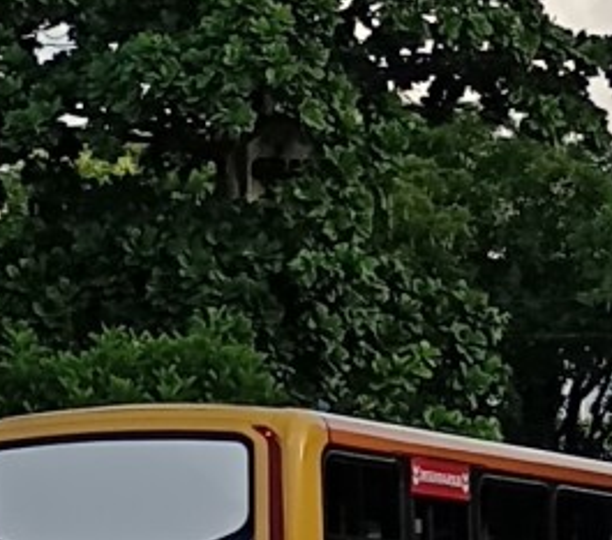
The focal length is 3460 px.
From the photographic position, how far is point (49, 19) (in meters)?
36.1

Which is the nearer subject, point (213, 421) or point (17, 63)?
point (213, 421)

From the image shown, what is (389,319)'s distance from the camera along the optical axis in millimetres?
34943

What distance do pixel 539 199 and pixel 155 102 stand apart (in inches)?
1425

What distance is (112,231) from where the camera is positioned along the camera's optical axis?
34.7m

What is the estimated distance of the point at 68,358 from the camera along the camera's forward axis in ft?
94.2

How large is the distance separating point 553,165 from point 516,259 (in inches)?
130

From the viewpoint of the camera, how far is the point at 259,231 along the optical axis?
33.9 m

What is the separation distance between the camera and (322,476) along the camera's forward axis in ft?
63.1

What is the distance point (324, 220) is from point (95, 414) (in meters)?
14.5

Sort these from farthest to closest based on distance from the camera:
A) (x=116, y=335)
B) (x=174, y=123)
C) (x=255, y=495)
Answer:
(x=174, y=123), (x=116, y=335), (x=255, y=495)

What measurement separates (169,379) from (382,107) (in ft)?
24.7

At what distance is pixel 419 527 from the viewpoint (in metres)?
20.1

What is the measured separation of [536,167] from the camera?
67.5 metres

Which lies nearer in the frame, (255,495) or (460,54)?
(255,495)

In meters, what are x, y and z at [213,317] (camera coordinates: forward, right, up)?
(32.17, -0.86, -0.44)

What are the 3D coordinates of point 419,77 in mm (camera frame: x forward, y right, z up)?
(36603, 1194, 2033)

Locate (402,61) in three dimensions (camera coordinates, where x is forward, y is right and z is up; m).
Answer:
(36.15, 1.01, 2.17)

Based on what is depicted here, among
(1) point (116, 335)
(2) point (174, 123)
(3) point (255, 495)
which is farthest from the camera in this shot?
(2) point (174, 123)

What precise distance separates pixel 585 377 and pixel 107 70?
3806 cm

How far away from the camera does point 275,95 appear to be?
33.7 metres

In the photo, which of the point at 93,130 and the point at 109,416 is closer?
the point at 109,416

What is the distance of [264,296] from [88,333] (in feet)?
6.11
